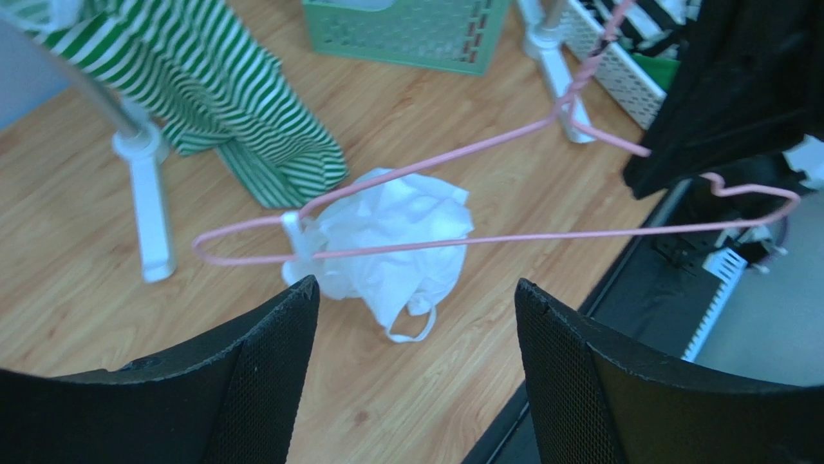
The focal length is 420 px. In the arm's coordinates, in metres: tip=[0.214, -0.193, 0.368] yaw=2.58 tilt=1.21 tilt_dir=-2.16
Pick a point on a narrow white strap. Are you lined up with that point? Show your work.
Narrow white strap: pixel (402, 339)
Spot straight below the gripper: (396, 354)
Error right in the picture ≈ 0.007 m
Error up in the picture ≈ 0.017 m
Picture right, in the arm's axes = (cos(yaw), sin(yaw)) = (cos(2.58), sin(2.58)) = (-0.846, 0.533)
Picture up, in the arm's axes = (-sin(yaw), cos(yaw)) = (-0.533, -0.846)
Move = error right × picture right + error up × picture up = 0.007 × (-0.846, 0.533) + 0.017 × (-0.533, -0.846) = (-0.015, -0.011) m
New position = tip + move = (0.214, -0.193) + (-0.015, -0.011) = (0.199, -0.204) m
Distance to move = √((-0.015)² + (-0.011)²) = 0.019 m
Lined up (within 0.02 m)? 0.019 < 0.02, so yes
